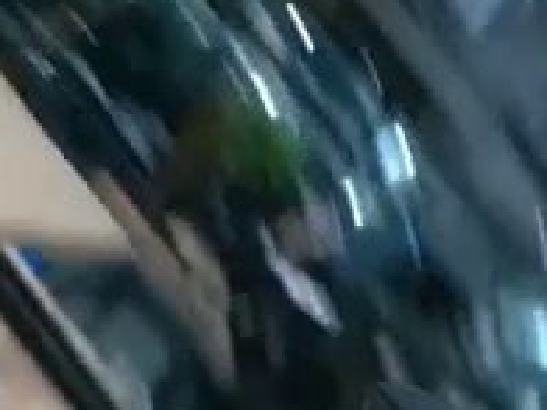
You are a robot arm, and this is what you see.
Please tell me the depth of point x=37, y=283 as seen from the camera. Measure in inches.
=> about 33.9in
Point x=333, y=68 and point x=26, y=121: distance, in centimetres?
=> about 149.7cm
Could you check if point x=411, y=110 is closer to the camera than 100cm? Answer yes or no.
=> no
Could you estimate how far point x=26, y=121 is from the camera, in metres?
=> about 0.581m
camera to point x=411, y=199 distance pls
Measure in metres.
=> about 1.868m
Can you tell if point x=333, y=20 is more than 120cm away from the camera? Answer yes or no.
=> yes
